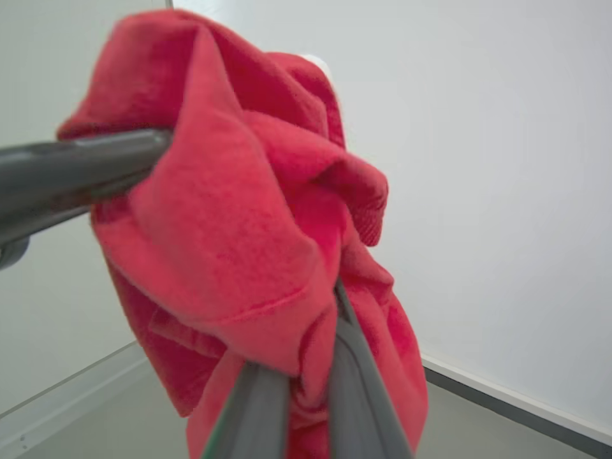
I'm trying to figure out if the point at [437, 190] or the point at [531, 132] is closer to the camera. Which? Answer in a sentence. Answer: The point at [531, 132] is closer.
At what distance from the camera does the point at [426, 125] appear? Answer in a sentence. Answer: It's 22.2 in away.
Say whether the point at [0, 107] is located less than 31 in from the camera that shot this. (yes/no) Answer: Yes.
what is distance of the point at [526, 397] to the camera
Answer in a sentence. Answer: The depth is 22.8 in.
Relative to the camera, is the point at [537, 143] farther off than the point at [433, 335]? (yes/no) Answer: No.
